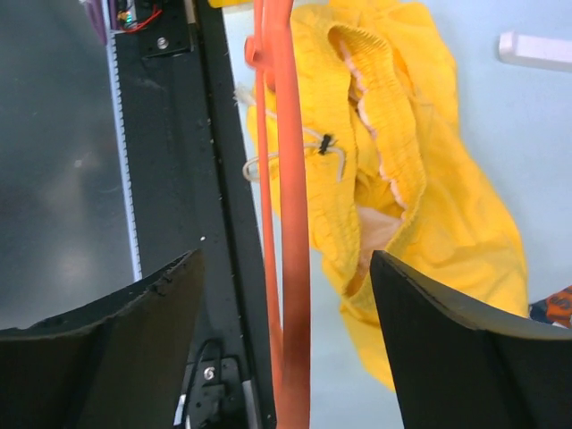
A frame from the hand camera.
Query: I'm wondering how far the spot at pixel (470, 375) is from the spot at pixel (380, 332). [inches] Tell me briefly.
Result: 13 in or so.
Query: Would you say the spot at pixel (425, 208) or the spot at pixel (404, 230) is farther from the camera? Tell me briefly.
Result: I'd go with the spot at pixel (425, 208).
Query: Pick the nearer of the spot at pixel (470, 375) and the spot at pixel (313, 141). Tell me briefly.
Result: That's the spot at pixel (470, 375).
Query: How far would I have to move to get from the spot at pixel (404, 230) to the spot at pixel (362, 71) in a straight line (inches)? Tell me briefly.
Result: 8 in or so.
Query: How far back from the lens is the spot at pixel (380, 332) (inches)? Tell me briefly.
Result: That's 15 in.
